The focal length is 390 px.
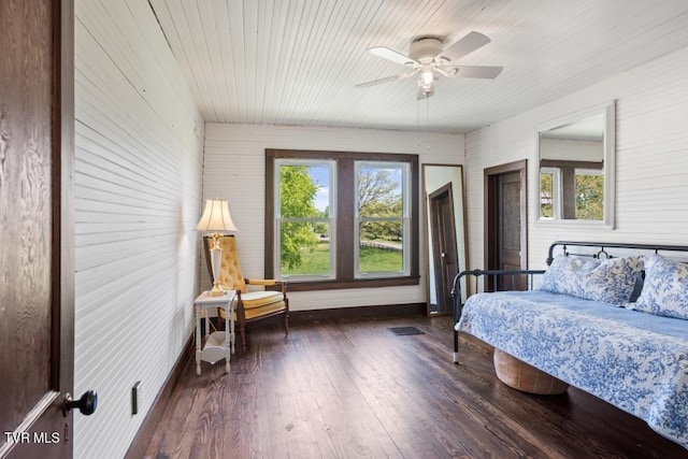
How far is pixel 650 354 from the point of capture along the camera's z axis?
6.23 feet

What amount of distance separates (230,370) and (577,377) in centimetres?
260

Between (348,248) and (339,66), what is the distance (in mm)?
2619

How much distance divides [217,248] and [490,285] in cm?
339

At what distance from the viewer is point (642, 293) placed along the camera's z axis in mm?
2633

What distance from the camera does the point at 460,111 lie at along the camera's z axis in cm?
443

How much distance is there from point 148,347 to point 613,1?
3.40 m

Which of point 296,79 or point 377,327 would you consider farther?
point 377,327

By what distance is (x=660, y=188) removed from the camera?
302 cm

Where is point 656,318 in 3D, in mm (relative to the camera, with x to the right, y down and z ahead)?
(1935, 553, 2389)

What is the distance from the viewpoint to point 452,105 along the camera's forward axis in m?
4.23

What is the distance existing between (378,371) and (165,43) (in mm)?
3008

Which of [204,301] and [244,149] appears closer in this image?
[204,301]

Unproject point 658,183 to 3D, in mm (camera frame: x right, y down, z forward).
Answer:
(2474, -364, 3033)

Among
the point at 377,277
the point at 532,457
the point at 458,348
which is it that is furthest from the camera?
the point at 377,277

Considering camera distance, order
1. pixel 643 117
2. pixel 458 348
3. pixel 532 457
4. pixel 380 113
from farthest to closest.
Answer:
1. pixel 380 113
2. pixel 458 348
3. pixel 643 117
4. pixel 532 457

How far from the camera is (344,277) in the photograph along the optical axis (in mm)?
5207

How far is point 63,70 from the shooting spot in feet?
2.77

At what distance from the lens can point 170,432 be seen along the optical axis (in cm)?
235

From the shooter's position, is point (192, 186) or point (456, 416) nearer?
point (456, 416)

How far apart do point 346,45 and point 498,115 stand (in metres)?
2.57

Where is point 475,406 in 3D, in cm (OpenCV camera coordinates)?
(92, 123, 268)

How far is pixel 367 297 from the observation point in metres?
5.28
